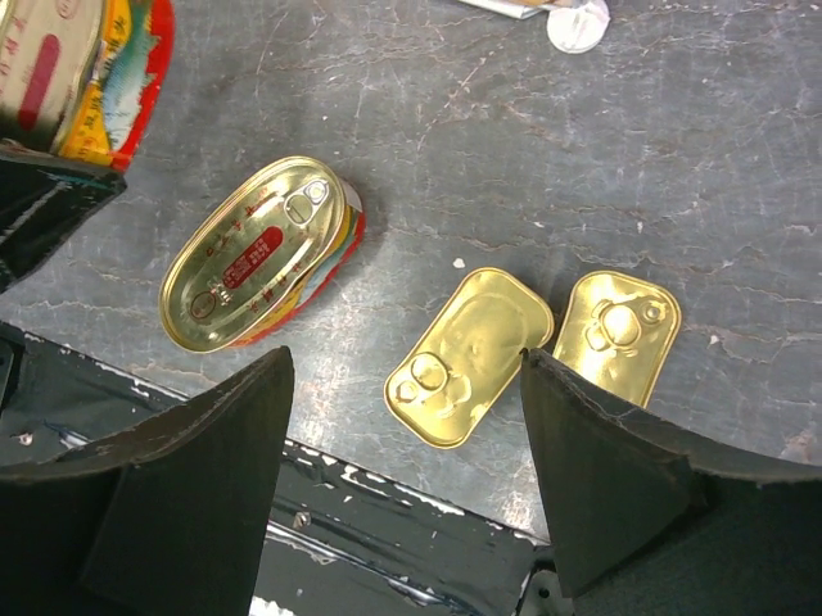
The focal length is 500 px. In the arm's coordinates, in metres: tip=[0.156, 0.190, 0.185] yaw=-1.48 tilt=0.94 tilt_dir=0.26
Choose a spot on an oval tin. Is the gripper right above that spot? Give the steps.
Oval tin: pixel (464, 359)
Going straight down, the gripper lands at: (458, 347)
Gap right in the image ≈ 0.003 m
Gap up in the image ≈ -0.007 m
Image right, in the arm's axes = (cos(yaw), sin(yaw)) = (cos(-1.48), sin(-1.48)) = (0.091, -0.996)
Image up, in the arm's axes = (-sin(yaw), cos(yaw)) = (0.996, 0.091)
Move = gap right · image right + gap up · image up = 0.003 · (0.091, -0.996) + (-0.007) · (0.996, 0.091) = (-0.007, -0.004) m
Goal = tip + move = (0.156, 0.190) + (-0.007, -0.004) = (0.149, 0.186) m
Length of the move = √((-0.007)² + (-0.004)²) = 0.008 m
Lined up (within 0.02 m)? 0.008 < 0.02, so yes
